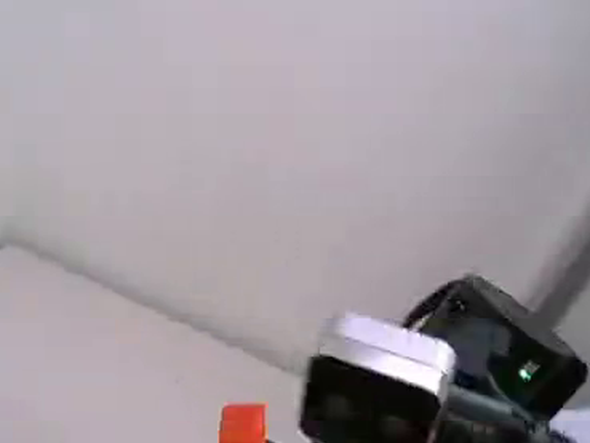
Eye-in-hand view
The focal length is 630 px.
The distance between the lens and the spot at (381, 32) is 33.6 inches.
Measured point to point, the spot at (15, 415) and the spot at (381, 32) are 25.8 inches apart.
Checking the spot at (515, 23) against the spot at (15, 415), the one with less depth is the spot at (15, 415).
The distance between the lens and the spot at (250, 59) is 34.4 inches.
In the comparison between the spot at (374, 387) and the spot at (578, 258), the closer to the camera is the spot at (374, 387).
